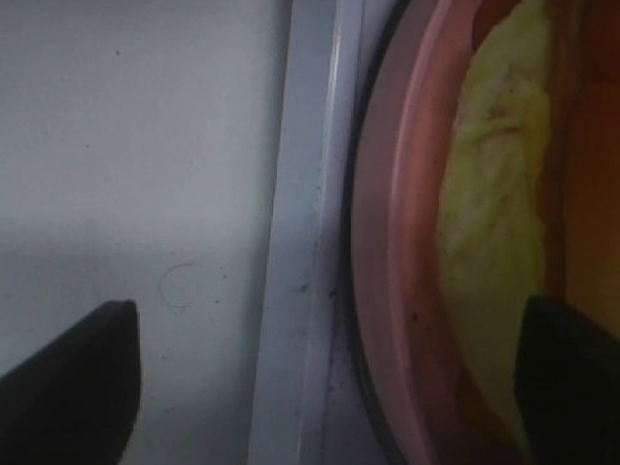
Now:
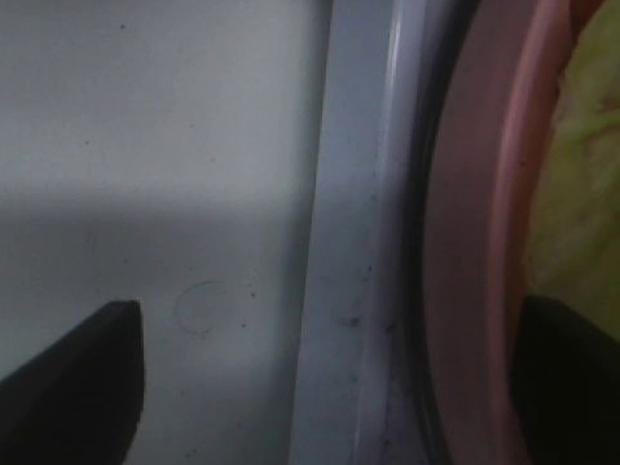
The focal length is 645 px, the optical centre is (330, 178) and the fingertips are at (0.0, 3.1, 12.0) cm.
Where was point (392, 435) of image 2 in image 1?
[335, 383]
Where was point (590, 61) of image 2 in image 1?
[480, 80]
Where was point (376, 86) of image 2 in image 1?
[320, 99]
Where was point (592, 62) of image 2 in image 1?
[481, 81]
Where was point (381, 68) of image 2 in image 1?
[324, 85]
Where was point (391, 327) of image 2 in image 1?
[333, 291]
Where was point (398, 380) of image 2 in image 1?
[339, 338]
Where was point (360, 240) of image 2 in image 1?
[309, 222]
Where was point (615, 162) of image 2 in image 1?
[501, 158]
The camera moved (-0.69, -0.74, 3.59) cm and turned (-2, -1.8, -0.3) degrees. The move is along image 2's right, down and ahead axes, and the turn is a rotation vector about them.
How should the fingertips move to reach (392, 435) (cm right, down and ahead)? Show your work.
Same point in image 1: (335, 383)
Lens distortion: small
Corrected for the turn = (335, 383) rotated by (2, 1.8, 0.3) degrees = (354, 359)
Disparity in y = 359 - 435 = -76 px
Pixels from centre = 359 - 178 = 181 px
Depth = (focal length × move down - pixels from centre × move ahead) / disparity = (645 × (-0.74) - 181 × 3.59) / (-76) = (-477.3 - 649.79) / (-76) = -1127.09 / (-76) = 14.8 cm
Right of the camera = (x - centre x) × depth / focal length = (392 - 330) × 14.8 / 645 = 1.4 cm
Down from the camera = (y - centre y) × depth / focal length = (435 - 178) × 14.8 / 645 = 5.9 cm
Offset = (right, down, depth) - fingertips = (1.4, 5.9, 14.8) - (0.0, 3.1, 12.0) = (1.4, 2.8, 2.8) cm
If I closed now, would that point be between the fingertips? no
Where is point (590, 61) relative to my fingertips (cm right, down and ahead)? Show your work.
Same point in image 1: (480, 80)
Lens distortion: small
Corrected for the turn = (480, 80) rotated by (2, 1.8, 0.3) degrees = (503, 57)
Disparity in x = 503 - 590 = -87 px
Pixels from centre = 503 - 330 = 173 px
Depth = (focal length × move right - pixels from centre × move ahead) / disparity = (645 × (-0.69) - 173 × 3.59) / (-87) = (-445.05 - 621.07) / (-87) = -1066.12 / (-87) = 12.3 cm
Right of the camera = (x - centre x) × depth / focal length = (590 - 330) × 12.3 / 645 = 5.0 cm
Down from the camera = (y - centre y) × depth / focal length = (61 - 178) × 12.3 / 645 = -2.2 cm
Offset = (right, down, depth) - fingertips = (5.0, -2.2, 12.3) - (0.0, 3.1, 12.0) = (5.0, -5.3, 0.3) cm
If I closed now, would that point be between the fingertips? no
